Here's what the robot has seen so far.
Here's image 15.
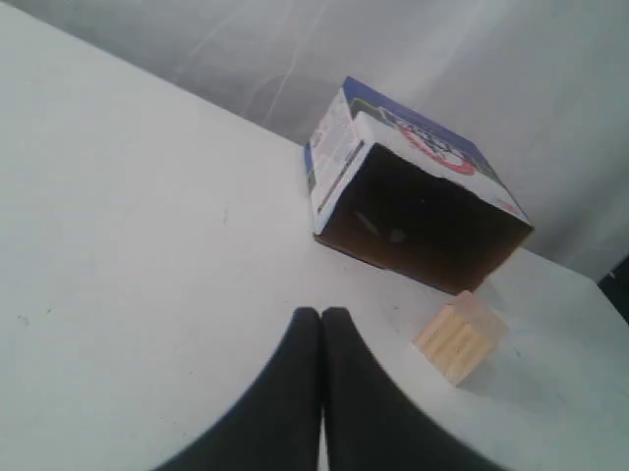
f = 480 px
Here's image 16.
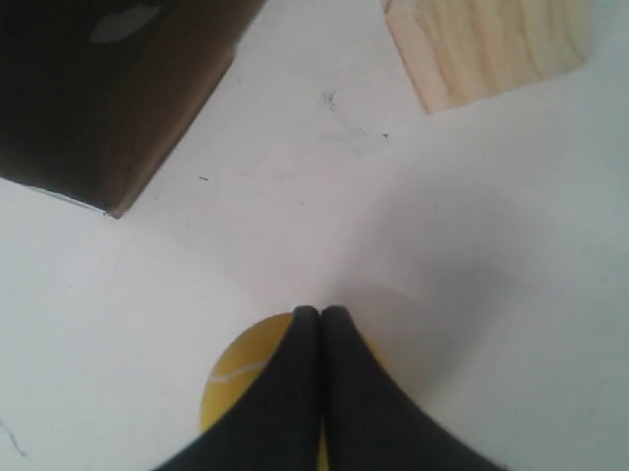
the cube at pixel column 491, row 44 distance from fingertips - 11.5 centimeters.
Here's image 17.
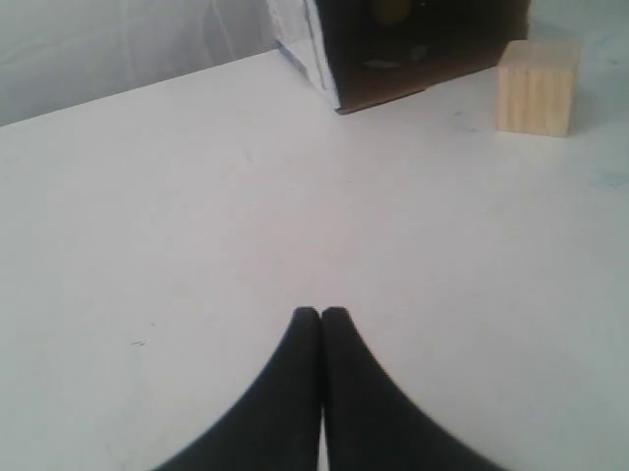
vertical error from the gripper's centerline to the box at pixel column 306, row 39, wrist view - Up by 6.4 centimeters.
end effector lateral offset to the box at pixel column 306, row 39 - Left by 0.9 centimeters.
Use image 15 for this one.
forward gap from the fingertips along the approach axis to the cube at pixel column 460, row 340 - 29.7 centimeters.
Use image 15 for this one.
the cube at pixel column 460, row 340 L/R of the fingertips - Right.
